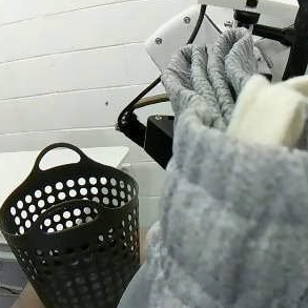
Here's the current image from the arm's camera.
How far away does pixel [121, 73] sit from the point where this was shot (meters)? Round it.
1.7 meters.

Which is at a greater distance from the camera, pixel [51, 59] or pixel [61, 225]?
Pixel [51, 59].

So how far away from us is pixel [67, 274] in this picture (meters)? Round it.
0.5 meters.

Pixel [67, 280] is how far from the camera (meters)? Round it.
0.5 meters.

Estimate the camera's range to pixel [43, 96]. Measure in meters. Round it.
1.8 meters.

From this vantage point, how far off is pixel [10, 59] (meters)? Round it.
1.8 meters.

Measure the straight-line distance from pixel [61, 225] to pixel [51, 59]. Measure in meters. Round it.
1.2 meters.

